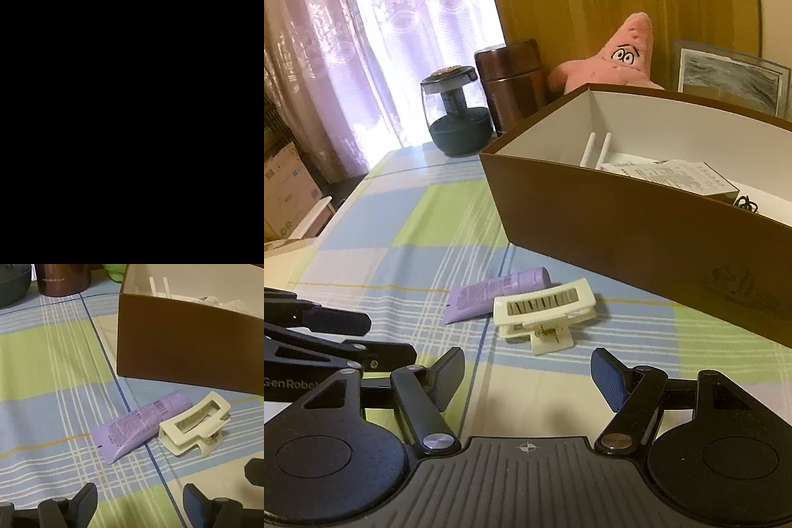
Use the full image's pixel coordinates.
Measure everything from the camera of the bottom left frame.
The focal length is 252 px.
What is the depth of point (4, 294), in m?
0.35
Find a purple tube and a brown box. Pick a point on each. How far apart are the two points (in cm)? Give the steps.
Purple tube: pixel (139, 425), depth ≈ 25.9 cm
Brown box: pixel (231, 348), depth ≈ 25.7 cm
Difference across the image ≈ 13.5 cm
Depth difference = 25.9 − 25.7 = 0.2 cm
Distance = √(difference across the image² + depth difference²) = √(13.5² + 0.2²) = 13.5 cm
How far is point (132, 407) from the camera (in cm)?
29.2
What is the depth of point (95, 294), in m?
0.42
